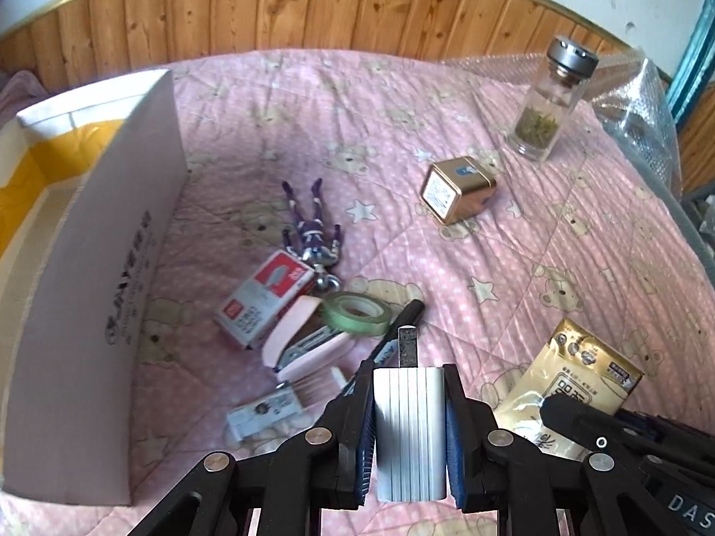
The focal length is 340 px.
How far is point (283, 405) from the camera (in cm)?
18.8
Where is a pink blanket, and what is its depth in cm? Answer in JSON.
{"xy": [572, 237], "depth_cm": 36.0}
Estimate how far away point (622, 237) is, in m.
0.395
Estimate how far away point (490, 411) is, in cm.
9.2
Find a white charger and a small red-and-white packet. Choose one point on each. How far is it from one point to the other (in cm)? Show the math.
White charger: pixel (408, 392), depth: about 9.5 cm
Small red-and-white packet: pixel (281, 279), depth: about 22.3 cm
Offset across the image: about 9.4 cm
Depth offset = 22.3 - 9.5 = 12.8 cm
Total distance = sqrt(offset across the image^2 + depth offset^2) = sqrt(9.4^2 + 12.8^2) = 15.9 cm
